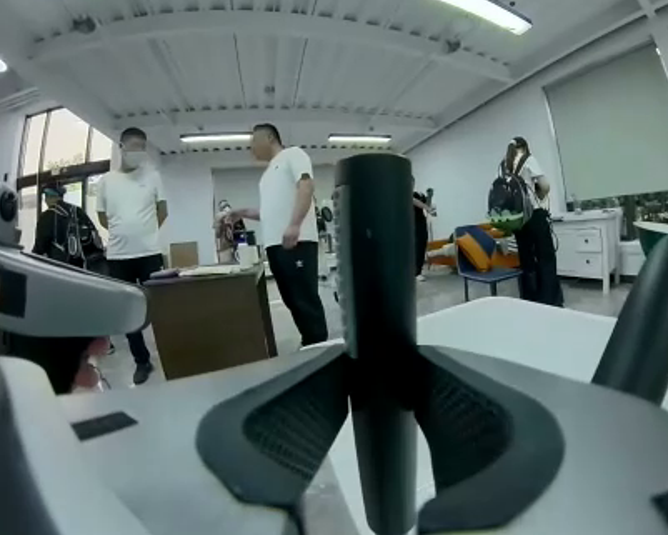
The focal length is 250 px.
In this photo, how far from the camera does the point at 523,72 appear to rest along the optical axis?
192.3cm

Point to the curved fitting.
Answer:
(658, 314)

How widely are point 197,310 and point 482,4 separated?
8.550 feet

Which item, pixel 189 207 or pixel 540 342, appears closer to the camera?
pixel 540 342

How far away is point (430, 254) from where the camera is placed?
4090 mm

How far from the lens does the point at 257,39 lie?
1861mm

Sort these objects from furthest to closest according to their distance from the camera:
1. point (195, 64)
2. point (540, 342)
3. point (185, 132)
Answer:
point (185, 132), point (195, 64), point (540, 342)

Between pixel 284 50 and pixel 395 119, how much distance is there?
2.38m

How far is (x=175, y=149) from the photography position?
14.097ft

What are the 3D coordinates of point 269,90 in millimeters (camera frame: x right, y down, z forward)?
(-961, -2270, 2850)

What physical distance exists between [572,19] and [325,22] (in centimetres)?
256.3

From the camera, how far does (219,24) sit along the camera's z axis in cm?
145.1

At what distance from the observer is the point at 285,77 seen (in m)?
2.57

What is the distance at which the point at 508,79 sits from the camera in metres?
2.10

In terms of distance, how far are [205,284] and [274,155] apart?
1011mm

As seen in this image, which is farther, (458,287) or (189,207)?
(189,207)

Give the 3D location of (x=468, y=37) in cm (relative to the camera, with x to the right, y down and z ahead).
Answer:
(133.3, -240.4, 170.3)

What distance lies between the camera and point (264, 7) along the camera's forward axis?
145.9cm
